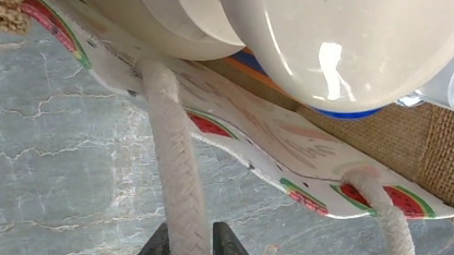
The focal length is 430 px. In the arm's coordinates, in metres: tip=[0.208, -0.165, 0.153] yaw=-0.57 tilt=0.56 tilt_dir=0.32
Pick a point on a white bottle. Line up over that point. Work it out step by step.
White bottle: at (351, 7)
Going straight down, the gripper lands at: (111, 113)
Offset right in the image: about 0.000 m
Offset up in the image: about 0.078 m
Image right, in the arm's axes = (cos(yaw), sin(yaw)) = (cos(-0.57), sin(-0.57)) = (0.842, -0.540)
Image up, in the arm's axes = (-sin(yaw), cos(yaw)) = (0.540, 0.842)
Move = offset right * image right + offset up * image up = 0.000 * (0.842, -0.540) + 0.078 * (0.540, 0.842) = (0.042, 0.066) m
Goal = tip + move = (0.208, -0.165) + (0.042, 0.066) = (0.250, -0.099) m
Distance to move = sqrt(0.042^2 + 0.066^2) = 0.078 m
Already lined up (within 0.02 m)? 0.078 >= 0.02, so no
